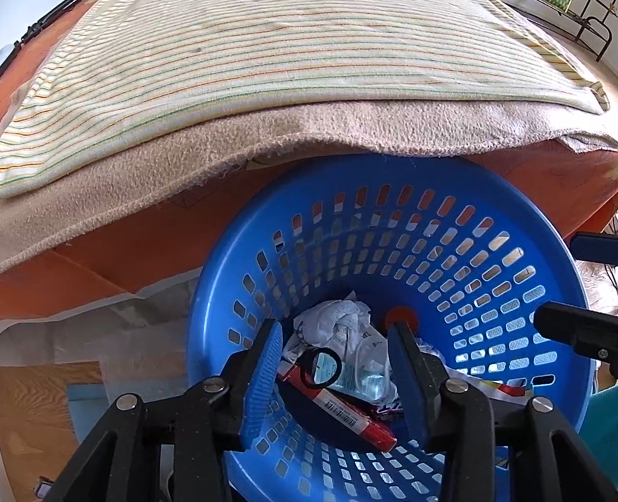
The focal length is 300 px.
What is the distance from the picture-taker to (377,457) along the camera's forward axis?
0.23 meters

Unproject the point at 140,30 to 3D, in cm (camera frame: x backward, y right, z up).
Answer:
(-15.0, -12.9, 16.1)

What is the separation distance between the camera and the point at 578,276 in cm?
14.0

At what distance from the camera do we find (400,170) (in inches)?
7.32

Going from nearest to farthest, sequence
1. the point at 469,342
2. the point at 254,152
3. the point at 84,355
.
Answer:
the point at 254,152, the point at 469,342, the point at 84,355

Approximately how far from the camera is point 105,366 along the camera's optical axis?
0.33 m

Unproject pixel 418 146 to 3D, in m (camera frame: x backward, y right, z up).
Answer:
(-0.117, 0.046, 0.045)

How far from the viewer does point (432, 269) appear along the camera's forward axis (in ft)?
0.93

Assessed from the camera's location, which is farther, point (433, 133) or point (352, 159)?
point (352, 159)

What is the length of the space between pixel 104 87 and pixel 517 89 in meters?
0.24

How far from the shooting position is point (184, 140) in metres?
0.10

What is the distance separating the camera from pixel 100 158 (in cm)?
10.1

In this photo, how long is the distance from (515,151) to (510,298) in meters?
0.12

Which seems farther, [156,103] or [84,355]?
[84,355]

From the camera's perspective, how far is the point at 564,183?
0.21 meters

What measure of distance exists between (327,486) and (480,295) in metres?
0.21

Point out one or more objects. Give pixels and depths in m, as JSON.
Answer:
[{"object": "blue basket", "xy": [478, 218], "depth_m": 0.200}, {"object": "bed", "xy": [283, 67], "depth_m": 0.124}]

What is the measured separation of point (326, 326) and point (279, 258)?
0.12 meters
